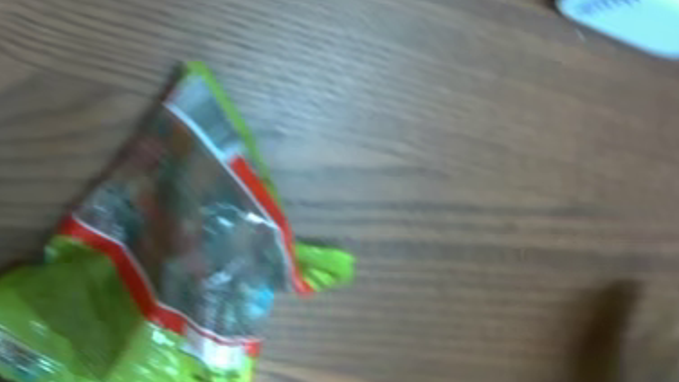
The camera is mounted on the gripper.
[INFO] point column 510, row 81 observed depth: 0.325 m
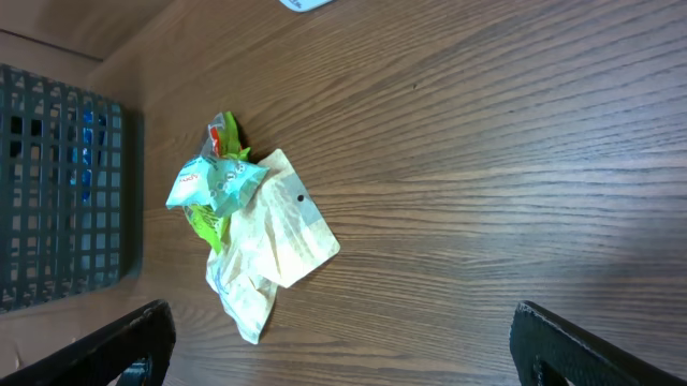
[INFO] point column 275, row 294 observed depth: 0.433 m
